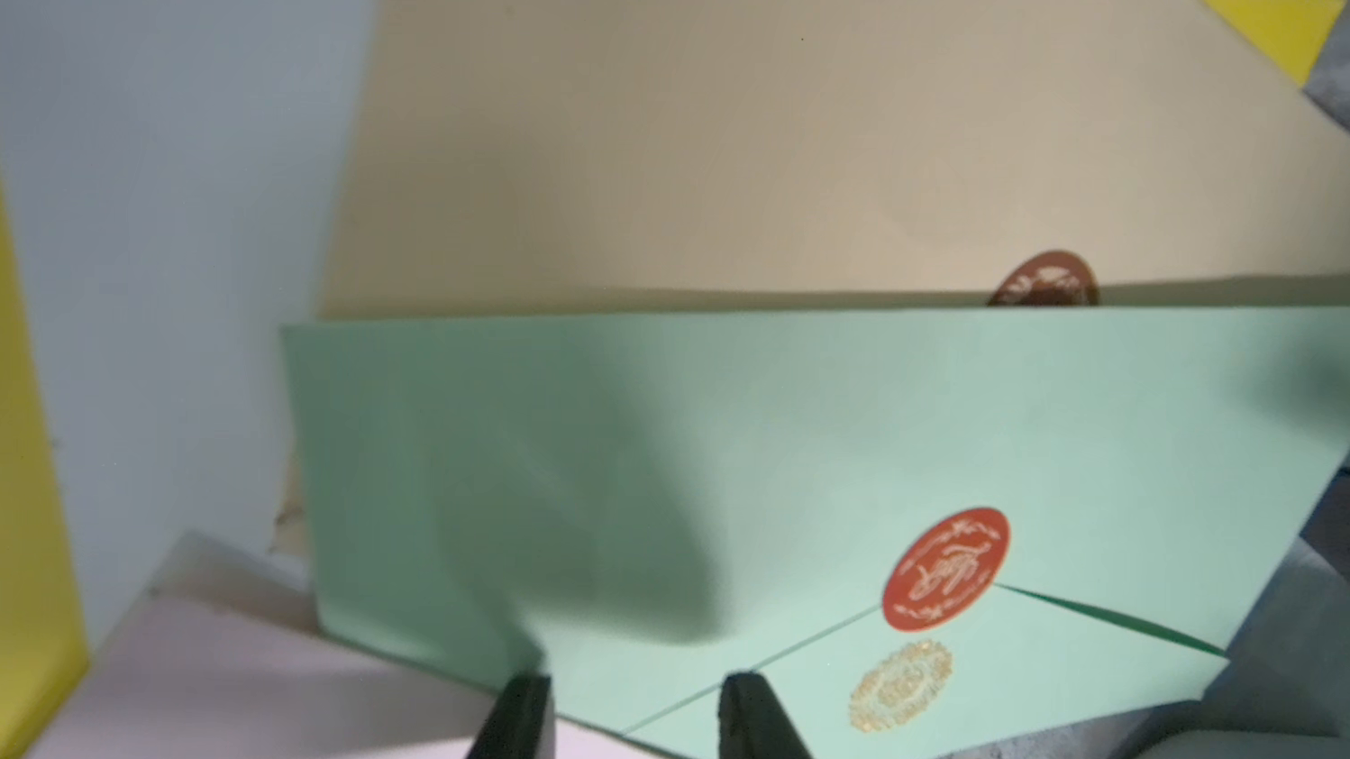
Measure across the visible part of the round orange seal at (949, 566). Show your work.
Real size ≈ 3.1 cm
Edge pixels: (889, 623), (1005, 516)
Size in the image = √((1005 - 889)² + (623 - 516)²) = 158 px
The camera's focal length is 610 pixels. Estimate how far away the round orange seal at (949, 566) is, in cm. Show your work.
Depth = focal length × real size / size in the image = 610 × 3.1 / 158 = 12.0 cm
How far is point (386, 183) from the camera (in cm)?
7.3
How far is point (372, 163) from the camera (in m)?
0.072
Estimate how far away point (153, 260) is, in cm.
6.9
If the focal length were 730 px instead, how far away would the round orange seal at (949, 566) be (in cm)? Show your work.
Depth = focal length × real size / size in the image = 730 × 3.1 / 158 = 14.3 cm
